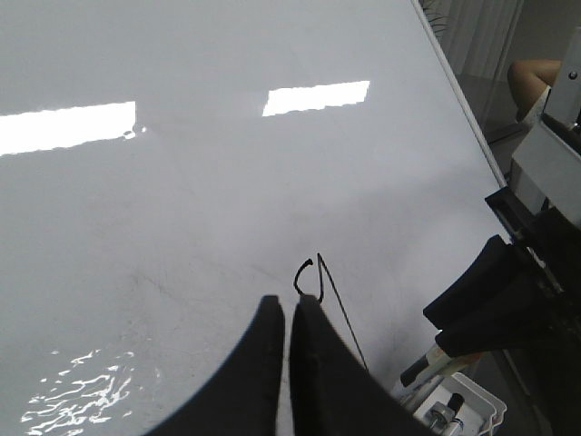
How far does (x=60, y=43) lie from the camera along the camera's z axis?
275mm

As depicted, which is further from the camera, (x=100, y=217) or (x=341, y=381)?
(x=100, y=217)

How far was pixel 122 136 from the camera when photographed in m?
0.281

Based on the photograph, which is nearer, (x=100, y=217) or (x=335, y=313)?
(x=100, y=217)

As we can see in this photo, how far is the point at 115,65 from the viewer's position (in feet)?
0.968

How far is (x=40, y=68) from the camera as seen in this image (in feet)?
0.861

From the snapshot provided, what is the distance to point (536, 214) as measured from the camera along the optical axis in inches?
11.38

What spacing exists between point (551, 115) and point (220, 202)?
205 millimetres

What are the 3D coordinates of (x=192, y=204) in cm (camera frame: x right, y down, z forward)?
(-6.6, 0.3, 29.7)

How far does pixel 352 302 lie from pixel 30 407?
0.232m

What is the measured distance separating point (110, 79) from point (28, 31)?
0.050 metres

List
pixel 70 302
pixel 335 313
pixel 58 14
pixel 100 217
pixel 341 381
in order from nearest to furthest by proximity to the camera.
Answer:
pixel 341 381, pixel 70 302, pixel 100 217, pixel 58 14, pixel 335 313

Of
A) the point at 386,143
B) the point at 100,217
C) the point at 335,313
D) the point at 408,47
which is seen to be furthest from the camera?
the point at 408,47

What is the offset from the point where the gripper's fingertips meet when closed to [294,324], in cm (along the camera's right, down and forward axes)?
(0.1, -0.6, -1.9)

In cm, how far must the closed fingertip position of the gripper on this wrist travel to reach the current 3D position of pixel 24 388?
16.1

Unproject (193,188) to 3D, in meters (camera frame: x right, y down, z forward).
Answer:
(-0.066, -0.008, 0.302)

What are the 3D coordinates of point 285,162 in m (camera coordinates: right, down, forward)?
(-0.005, -0.031, 0.368)

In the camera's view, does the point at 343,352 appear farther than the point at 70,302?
No

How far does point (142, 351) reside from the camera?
0.806ft

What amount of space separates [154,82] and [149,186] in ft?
0.257

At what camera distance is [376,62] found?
20.91 inches

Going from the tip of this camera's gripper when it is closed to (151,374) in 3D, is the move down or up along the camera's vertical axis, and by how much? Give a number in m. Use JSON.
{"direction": "down", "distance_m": 0.061}

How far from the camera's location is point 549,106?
9.32 inches

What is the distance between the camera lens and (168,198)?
0.941 feet

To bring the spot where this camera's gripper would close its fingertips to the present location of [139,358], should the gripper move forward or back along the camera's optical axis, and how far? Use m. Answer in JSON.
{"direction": "forward", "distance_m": 0.127}

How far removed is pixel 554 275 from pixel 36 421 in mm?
278

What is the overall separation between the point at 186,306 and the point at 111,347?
4.8 cm
